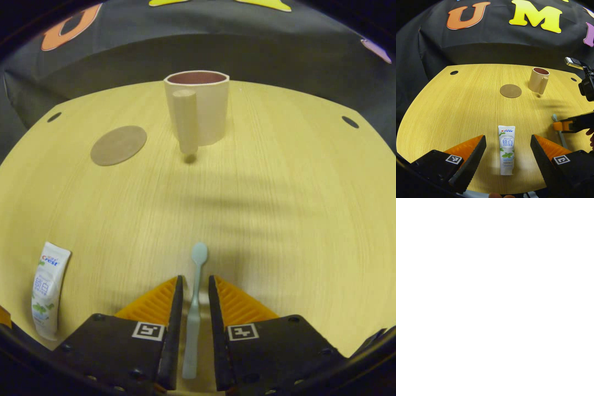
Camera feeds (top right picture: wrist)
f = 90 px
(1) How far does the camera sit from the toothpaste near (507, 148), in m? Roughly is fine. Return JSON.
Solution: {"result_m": 0.17}
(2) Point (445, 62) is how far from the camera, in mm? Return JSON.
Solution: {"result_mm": 546}
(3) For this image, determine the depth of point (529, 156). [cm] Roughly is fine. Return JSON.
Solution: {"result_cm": 17}
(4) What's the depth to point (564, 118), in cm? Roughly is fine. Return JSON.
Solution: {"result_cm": 24}
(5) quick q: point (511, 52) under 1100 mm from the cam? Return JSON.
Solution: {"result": true}
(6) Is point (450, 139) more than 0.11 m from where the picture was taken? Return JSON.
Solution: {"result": true}
